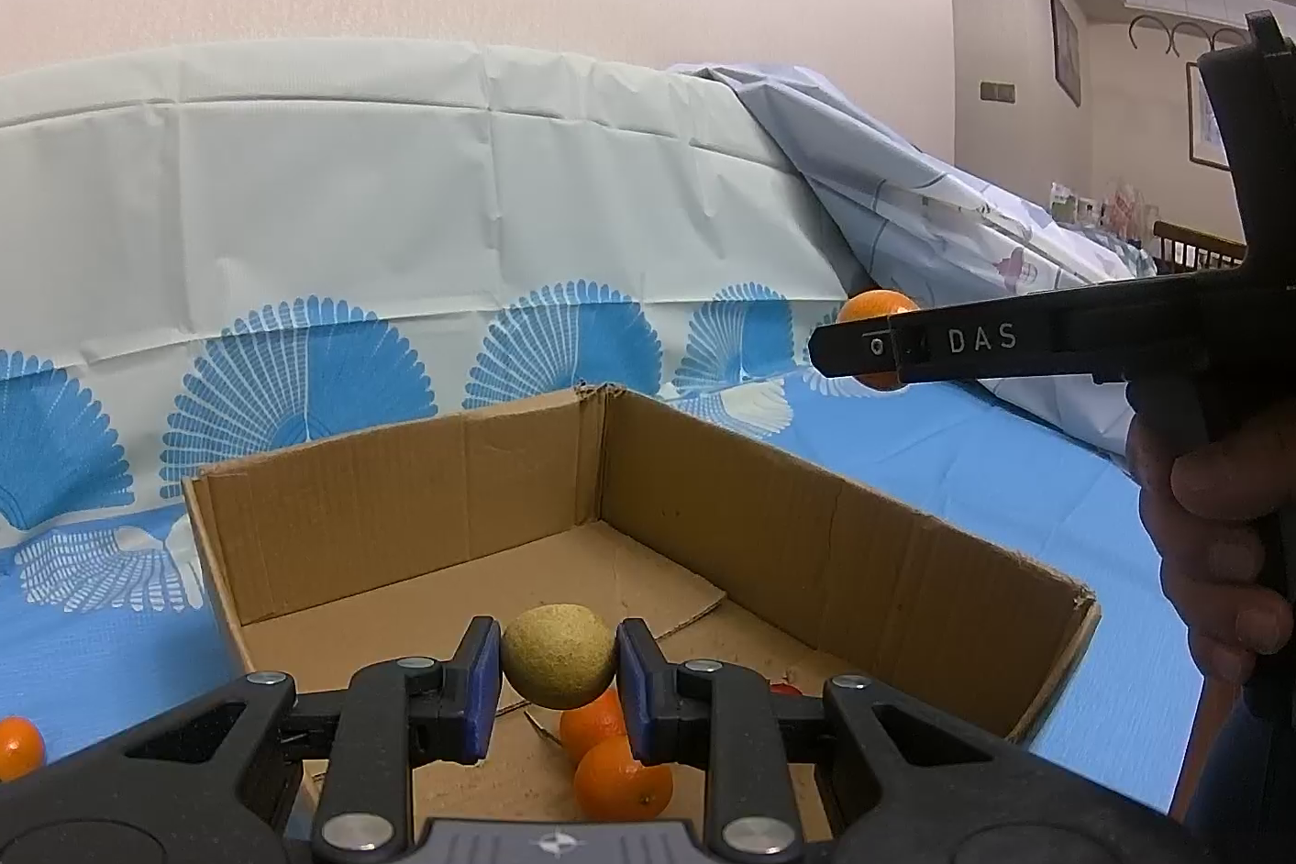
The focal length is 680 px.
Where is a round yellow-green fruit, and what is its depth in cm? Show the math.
Pixel: (559, 657)
Endpoints: (558, 603), (558, 709)
Apparent size = 709 - 603 = 106 px
True size ~ 2.3 cm
Distance = focal length * true size / apparent size = 680 * 2.3 / 106 = 14.8 cm
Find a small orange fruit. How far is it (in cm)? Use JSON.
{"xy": [13, 747], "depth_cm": 25.4}
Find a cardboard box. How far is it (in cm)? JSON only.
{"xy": [344, 553], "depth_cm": 39.9}
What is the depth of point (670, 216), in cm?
82.4
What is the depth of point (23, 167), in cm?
39.6
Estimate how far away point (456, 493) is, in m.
0.432
